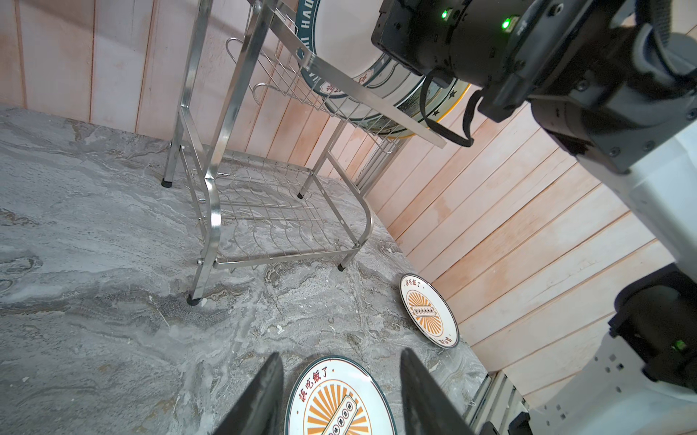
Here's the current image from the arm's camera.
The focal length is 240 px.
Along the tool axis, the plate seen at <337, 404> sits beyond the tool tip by 14.3 centimetres.
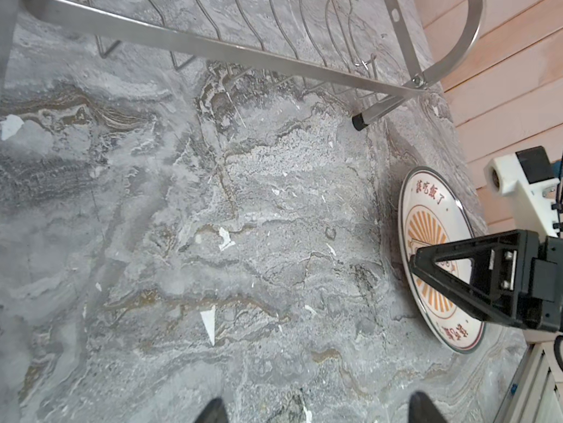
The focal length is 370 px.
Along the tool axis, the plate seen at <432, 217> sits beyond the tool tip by 32.5 centimetres.
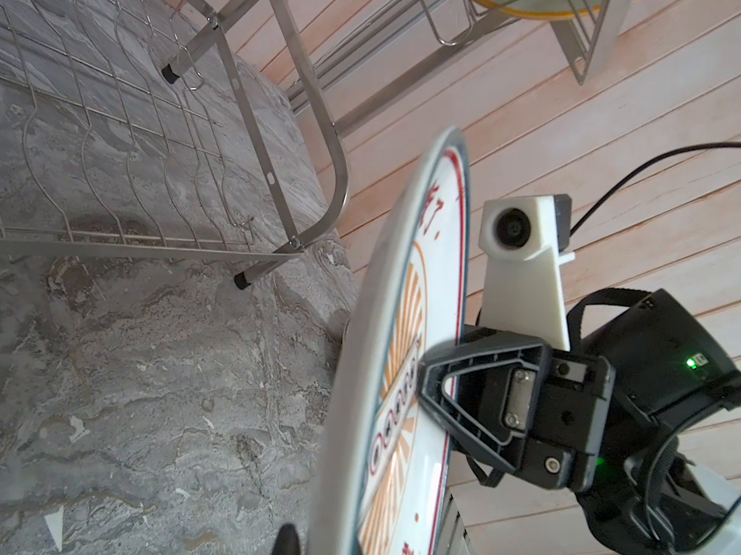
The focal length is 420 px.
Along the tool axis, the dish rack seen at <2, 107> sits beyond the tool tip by 23.4 centimetres.
